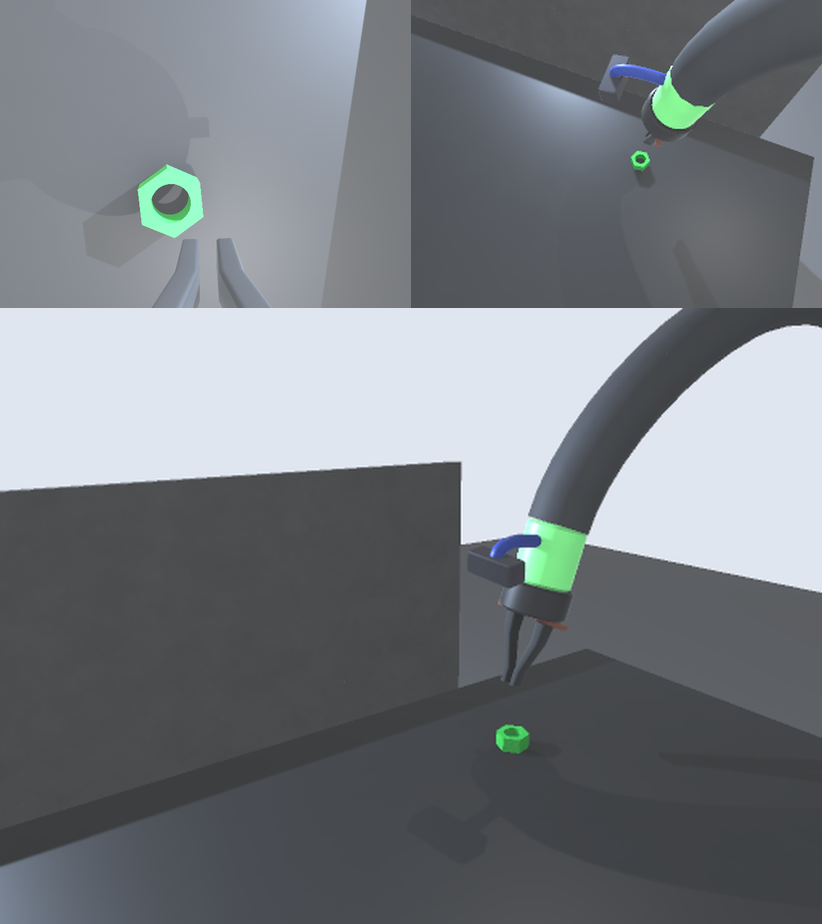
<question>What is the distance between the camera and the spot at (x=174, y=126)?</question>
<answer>~20.5 centimeters.</answer>
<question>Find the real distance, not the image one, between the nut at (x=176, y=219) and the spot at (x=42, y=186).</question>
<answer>~7.5 centimeters.</answer>
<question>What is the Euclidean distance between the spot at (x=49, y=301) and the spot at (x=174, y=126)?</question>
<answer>~12.0 centimeters.</answer>
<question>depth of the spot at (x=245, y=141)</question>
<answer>~21.0 centimeters.</answer>
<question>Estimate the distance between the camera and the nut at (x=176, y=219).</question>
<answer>~19.7 centimeters.</answer>
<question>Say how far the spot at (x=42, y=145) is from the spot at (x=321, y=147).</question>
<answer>~15.6 centimeters.</answer>
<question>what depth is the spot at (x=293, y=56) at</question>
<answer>~20.9 centimeters.</answer>
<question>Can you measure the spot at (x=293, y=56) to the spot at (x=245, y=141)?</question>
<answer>~5.5 centimeters.</answer>
